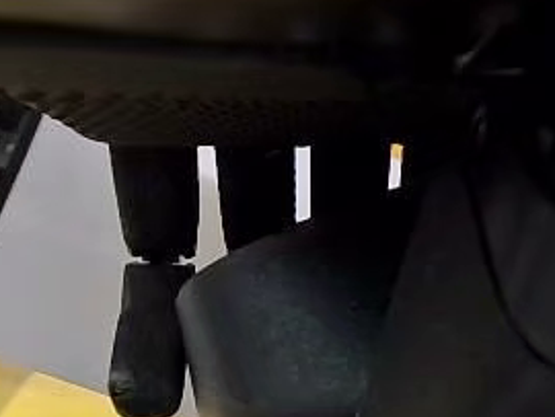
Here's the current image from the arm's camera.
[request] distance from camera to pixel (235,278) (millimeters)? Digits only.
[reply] 106
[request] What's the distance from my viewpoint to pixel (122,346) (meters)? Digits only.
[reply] 0.136
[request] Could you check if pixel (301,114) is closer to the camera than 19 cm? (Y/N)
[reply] Y
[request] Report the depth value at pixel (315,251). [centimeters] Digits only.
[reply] 10.4
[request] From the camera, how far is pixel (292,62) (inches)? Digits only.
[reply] 2.5
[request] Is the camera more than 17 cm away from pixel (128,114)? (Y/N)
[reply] N
